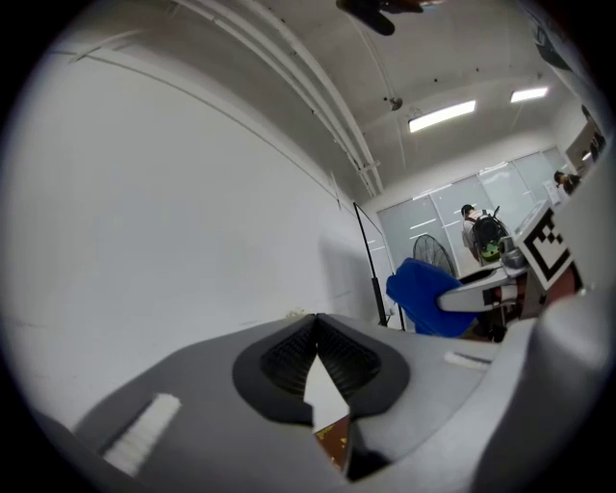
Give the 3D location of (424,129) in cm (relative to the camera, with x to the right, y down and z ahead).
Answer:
(236.2, -236.6, 199.6)

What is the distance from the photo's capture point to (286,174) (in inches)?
38.26

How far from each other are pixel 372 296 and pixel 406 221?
1585 millimetres

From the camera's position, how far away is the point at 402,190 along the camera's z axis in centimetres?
242.3

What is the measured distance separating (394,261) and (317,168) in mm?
2081

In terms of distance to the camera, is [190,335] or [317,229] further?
[317,229]

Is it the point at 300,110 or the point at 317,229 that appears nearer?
the point at 317,229

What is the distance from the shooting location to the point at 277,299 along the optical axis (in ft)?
1.99

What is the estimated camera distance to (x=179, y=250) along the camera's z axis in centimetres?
35.6

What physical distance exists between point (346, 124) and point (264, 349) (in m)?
2.00

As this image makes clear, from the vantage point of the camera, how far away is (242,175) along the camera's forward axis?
25.31 inches

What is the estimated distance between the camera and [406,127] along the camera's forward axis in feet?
6.06

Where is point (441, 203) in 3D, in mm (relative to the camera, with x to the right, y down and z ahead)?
(2369, -751, 2012)

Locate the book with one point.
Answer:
(332, 445)

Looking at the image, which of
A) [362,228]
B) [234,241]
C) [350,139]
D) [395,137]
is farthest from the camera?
[395,137]

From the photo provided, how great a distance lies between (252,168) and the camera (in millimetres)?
716

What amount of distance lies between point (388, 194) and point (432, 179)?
92.6 centimetres

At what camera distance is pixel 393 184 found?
2.53 metres
